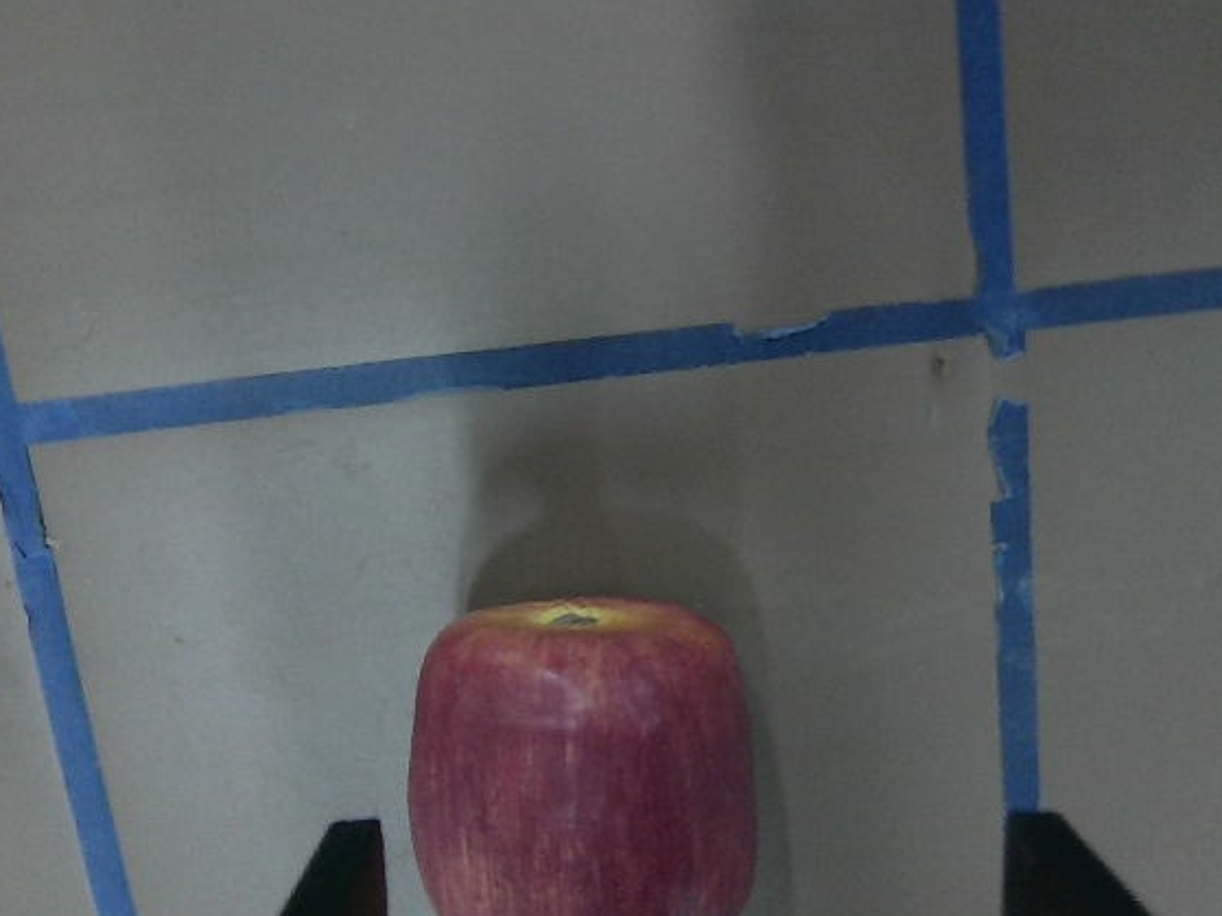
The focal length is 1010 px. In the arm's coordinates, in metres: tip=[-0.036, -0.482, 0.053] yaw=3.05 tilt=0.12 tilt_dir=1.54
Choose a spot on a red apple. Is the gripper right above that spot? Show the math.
Red apple: pixel (582, 764)
Where the gripper would land: (677, 758)
Offset right in the picture ~ -0.017 m
Offset up in the picture ~ 0.001 m
Picture right, in the arm's axes = (cos(yaw), sin(yaw)) = (cos(3.05), sin(3.05)) = (-0.996, 0.091)
Picture up, in the arm's axes = (-sin(yaw), cos(yaw)) = (-0.091, -0.996)
Move = offset right * picture right + offset up * picture up = -0.017 * (-0.996, 0.091) + 0.001 * (-0.091, -0.996) = (0.017, -0.003) m
New position = tip + move = (-0.036, -0.482) + (0.017, -0.003) = (-0.019, -0.485) m
Length of the move = sqrt(0.017**2 + (-0.003)**2) = 0.017 m
Lined up (within 0.02 m)? 0.017 < 0.02, so yes
